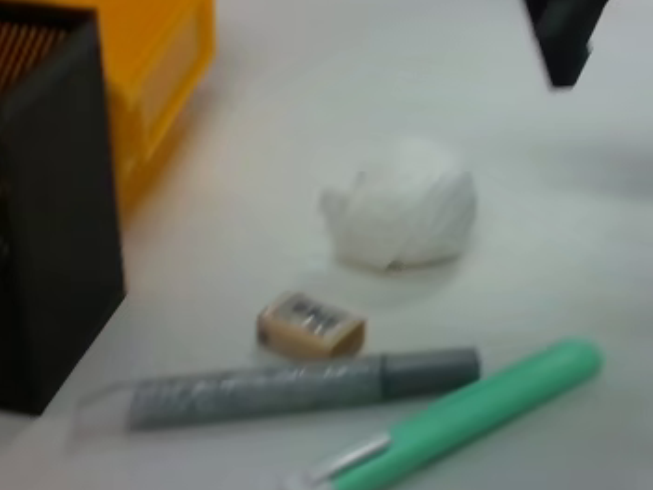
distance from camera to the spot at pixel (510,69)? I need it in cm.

59.3 cm

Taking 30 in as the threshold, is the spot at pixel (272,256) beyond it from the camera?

no

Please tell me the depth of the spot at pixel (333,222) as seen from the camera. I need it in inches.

17.4 in

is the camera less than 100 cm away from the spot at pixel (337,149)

yes

